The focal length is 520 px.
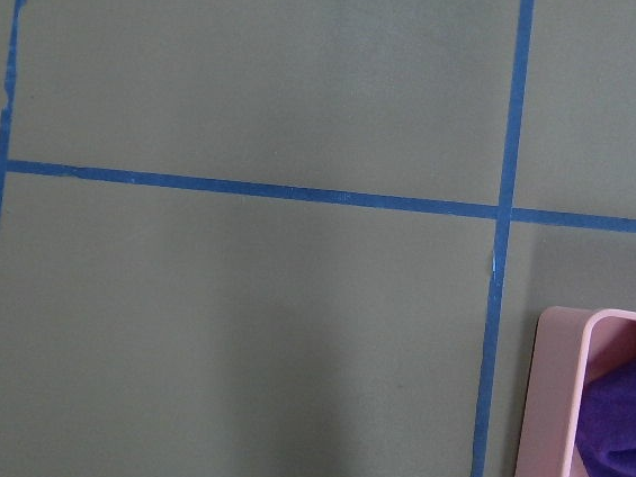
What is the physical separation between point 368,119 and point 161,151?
0.541ft

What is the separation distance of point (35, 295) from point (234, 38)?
0.852 feet

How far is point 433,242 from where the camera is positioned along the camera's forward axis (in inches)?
15.51

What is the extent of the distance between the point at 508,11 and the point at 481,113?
0.079 meters

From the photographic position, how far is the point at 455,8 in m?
0.395

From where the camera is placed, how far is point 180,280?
41.1 centimetres

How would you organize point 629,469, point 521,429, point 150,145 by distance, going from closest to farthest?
1. point 629,469
2. point 521,429
3. point 150,145

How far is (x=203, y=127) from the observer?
1.349ft

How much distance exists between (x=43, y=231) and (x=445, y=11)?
1.181ft

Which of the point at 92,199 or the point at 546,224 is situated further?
the point at 92,199

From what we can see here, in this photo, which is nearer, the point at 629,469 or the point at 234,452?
the point at 629,469

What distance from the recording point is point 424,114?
39.6 centimetres

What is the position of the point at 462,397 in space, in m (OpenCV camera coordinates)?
(0.109, 0.120, 0.391)

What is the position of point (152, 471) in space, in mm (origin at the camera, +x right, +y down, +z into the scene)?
(-131, 185, 412)

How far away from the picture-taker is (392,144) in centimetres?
39.8

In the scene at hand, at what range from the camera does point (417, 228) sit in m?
0.395

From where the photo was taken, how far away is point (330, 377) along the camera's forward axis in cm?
40.0

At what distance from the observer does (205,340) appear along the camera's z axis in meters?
0.408

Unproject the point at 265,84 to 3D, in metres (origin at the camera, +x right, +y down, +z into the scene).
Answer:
(-0.041, -0.120, 0.407)

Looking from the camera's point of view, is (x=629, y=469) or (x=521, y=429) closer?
(x=629, y=469)

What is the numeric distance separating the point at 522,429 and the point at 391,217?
0.602 ft

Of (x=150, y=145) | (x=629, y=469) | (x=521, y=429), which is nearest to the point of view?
(x=629, y=469)

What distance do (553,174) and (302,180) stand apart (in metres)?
0.189
